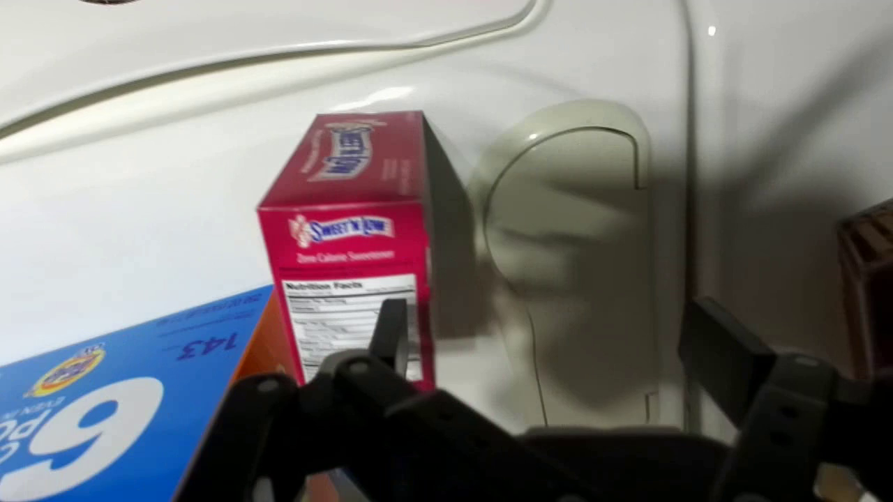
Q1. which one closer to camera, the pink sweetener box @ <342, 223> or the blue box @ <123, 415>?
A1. the pink sweetener box

